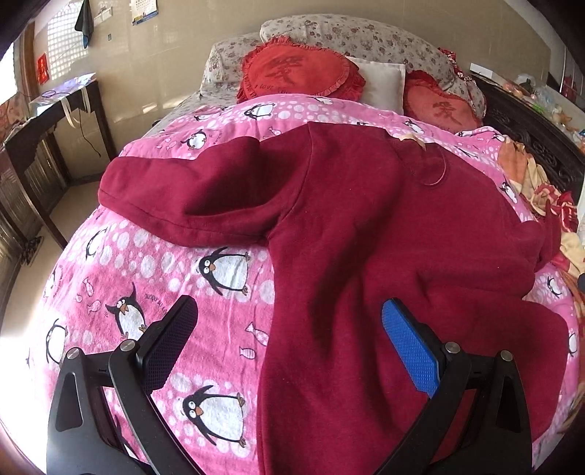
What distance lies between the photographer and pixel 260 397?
136 mm

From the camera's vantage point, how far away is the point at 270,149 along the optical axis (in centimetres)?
27.0

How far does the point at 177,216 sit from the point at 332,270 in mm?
163

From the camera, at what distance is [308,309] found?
170mm

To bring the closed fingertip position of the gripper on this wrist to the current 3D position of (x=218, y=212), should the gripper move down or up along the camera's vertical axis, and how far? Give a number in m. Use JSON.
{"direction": "up", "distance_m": 0.062}

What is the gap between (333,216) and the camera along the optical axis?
0.733 ft

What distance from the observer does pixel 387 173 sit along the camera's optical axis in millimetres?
249

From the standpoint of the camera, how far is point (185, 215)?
212 millimetres

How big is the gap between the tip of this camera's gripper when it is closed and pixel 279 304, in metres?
0.055

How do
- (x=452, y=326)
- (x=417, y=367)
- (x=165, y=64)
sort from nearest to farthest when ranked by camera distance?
1. (x=417, y=367)
2. (x=452, y=326)
3. (x=165, y=64)

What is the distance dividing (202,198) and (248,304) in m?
0.115

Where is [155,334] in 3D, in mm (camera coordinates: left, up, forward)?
(54, -39, 74)

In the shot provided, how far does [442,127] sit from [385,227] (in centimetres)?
74.8

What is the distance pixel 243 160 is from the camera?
0.228 m

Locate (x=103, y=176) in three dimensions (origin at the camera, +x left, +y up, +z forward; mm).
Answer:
(345, 116, 302)

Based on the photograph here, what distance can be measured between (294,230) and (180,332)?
0.483 feet

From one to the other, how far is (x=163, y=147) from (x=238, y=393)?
361 millimetres

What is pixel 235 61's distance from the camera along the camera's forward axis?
66.3 centimetres

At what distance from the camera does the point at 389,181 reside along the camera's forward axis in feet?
0.799

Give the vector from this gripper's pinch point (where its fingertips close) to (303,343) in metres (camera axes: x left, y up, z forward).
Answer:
(-0.011, -0.045, 0.028)

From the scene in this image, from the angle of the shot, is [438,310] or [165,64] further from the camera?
[165,64]

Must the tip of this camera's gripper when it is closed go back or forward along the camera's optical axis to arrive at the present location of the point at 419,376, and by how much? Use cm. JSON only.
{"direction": "back", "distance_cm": 6.6}

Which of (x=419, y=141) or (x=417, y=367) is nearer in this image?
(x=417, y=367)

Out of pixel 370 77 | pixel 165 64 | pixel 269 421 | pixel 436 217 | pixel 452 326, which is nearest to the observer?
pixel 269 421

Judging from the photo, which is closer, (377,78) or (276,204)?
(276,204)

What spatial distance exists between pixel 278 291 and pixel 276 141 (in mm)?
193

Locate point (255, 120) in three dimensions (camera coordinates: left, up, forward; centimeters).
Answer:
(5.3, 18.7, 31.9)
